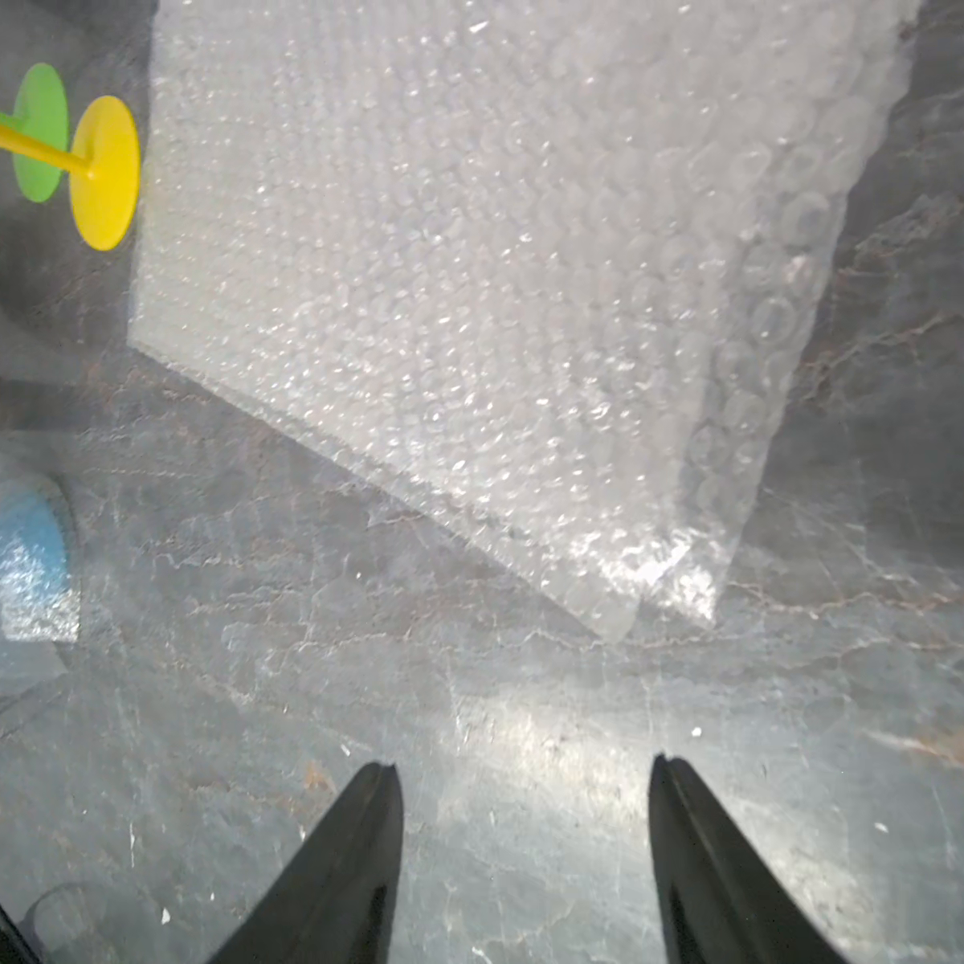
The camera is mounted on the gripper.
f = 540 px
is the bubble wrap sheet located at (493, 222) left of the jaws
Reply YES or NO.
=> YES
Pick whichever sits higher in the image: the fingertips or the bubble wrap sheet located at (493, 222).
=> The bubble wrap sheet located at (493, 222)
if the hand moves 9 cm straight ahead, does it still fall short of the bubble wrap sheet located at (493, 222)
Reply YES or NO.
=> YES
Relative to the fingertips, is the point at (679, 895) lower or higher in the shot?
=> Lower
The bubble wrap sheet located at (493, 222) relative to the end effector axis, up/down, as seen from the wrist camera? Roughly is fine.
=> Up: 8 cm
